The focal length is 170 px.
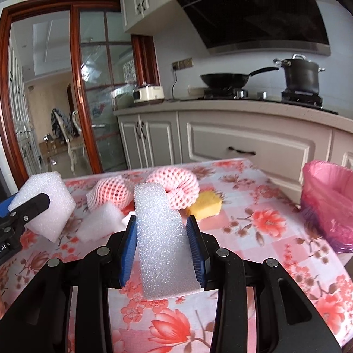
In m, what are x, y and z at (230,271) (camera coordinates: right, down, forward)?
(0.025, 0.041, 0.063)

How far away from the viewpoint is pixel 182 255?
10.2cm

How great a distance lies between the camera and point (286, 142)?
517 mm

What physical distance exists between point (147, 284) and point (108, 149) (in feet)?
5.624

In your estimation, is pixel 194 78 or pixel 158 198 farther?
pixel 194 78

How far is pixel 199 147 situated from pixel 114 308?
0.791 m

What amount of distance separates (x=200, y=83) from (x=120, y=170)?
1.215 metres

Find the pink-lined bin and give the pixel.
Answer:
[337, 207]

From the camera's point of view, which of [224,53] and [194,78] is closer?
[224,53]

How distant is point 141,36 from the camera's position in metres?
1.337

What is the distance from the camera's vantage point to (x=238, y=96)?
662mm

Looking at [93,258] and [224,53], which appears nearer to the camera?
[93,258]

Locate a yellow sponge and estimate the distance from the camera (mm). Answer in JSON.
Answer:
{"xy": [205, 208], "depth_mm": 298}

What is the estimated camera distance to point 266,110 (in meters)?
0.503

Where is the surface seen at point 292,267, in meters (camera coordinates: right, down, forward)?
(0.179, 0.134, 0.180)

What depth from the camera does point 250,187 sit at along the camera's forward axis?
1.292ft

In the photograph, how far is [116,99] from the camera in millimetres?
1517

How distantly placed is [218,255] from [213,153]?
29.72 inches

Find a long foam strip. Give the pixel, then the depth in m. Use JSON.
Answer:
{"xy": [161, 238], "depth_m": 0.112}

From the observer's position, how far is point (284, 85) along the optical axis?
0.813m
